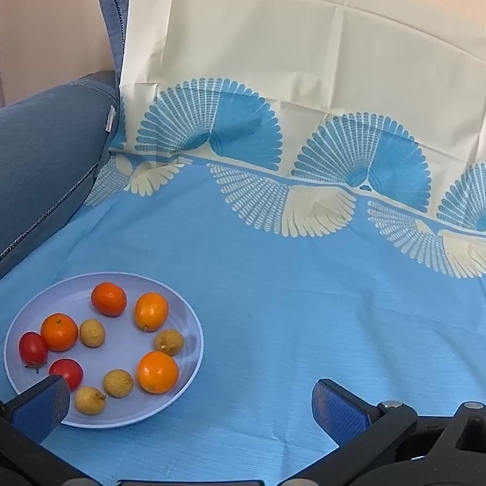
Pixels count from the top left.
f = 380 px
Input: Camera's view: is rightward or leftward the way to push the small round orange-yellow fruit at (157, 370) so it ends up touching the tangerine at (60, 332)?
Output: leftward
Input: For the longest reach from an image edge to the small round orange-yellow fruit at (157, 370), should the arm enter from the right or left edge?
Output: right
